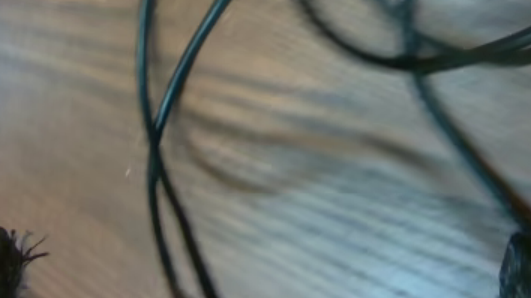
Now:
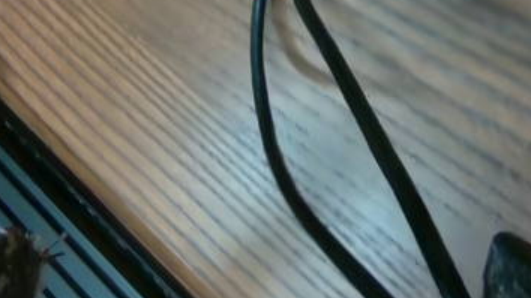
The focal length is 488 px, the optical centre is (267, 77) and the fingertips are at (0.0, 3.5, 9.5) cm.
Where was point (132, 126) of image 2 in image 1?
[98, 287]
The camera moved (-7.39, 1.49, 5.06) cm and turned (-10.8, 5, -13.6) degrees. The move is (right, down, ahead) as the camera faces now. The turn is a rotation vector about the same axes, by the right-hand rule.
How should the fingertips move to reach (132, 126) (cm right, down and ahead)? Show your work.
Match in image 1: (98, 287)
Lens distortion: small
Corrected for the turn = (98, 287) rotated by (10.8, -5, 13.6) degrees = (26, 143)
Parallax in x = 26 − 132 = -106 px
Pixels from centre = 26 − 267 = -241 px
Depth = (focal length × move right − pixels from centre × move ahead) / parallax = (488 × (-7.39) − (-241) × 5.06) / (-106) = (-3606.32 − (-1219.46)) / (-106) = -2386.86 / (-106) = 22.5 cm
Right of the camera = (x − centre x) × depth / focal length = (132 − 267) × 22.5 / 488 = -6.2 cm
Down from the camera = (y − centre y) × depth / focal length = (126 − 77) × 22.5 / 488 = 2.3 cm
Offset = (right, down, depth) − fingertips = (-6.2, 2.3, 22.5) − (0.0, 3.5, 9.5) = (-6.2, -1.2, 13.0) cm
Would the fingertips close on that exact spot? no
